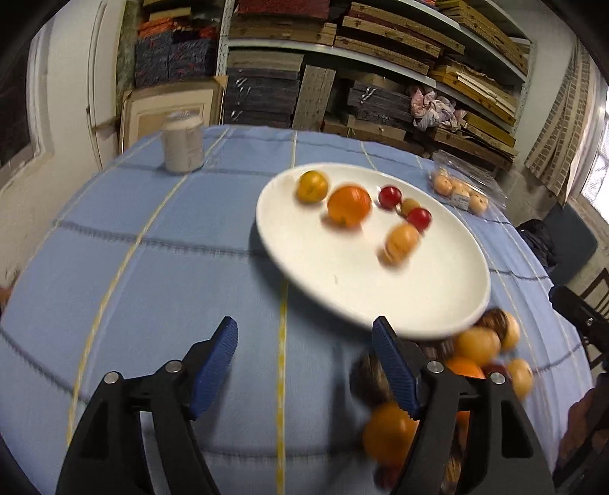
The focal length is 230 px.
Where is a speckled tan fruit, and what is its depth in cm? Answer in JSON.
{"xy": [400, 242], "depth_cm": 20.6}
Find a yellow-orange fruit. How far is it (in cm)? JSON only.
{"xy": [312, 186], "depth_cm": 25.4}
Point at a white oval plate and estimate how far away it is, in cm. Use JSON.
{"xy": [343, 289], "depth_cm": 18.8}
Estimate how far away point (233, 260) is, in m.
0.204
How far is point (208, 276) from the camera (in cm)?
18.7
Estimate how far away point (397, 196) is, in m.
0.282
